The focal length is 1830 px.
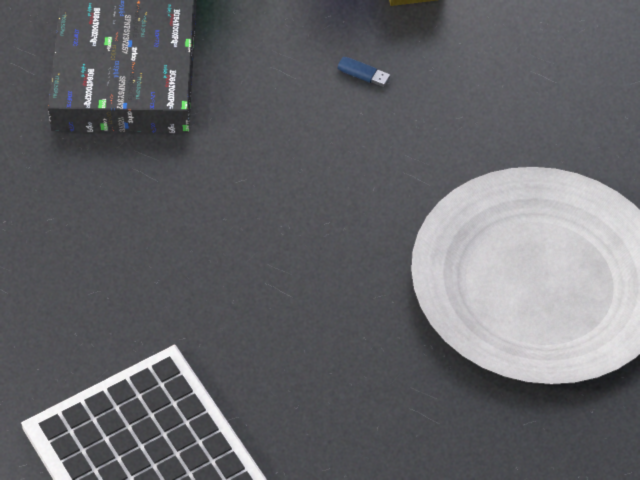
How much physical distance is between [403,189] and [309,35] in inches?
7.20

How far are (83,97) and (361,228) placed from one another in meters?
0.254

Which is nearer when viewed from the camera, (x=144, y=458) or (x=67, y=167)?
(x=144, y=458)

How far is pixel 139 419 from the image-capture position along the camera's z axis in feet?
4.434

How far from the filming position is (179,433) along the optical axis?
1343 millimetres

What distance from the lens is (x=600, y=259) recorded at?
4.772 feet

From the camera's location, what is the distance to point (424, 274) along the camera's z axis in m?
1.427

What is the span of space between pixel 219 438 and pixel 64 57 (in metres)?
0.380

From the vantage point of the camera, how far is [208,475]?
4.342ft

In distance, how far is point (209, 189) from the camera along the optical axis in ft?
4.896

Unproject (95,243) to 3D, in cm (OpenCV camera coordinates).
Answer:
(-17.9, 0.3, 146.0)

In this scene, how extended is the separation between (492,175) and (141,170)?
28.7 centimetres

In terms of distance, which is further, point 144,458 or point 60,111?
point 60,111

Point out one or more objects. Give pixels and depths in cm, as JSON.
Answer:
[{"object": "plug", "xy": [363, 71], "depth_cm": 155.6}]

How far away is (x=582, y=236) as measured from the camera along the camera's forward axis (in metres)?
1.467

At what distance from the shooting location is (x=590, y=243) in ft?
4.801

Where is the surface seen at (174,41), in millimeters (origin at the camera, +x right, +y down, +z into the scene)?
(-123, -167, 1542)

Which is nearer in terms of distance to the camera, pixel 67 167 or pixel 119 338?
pixel 119 338
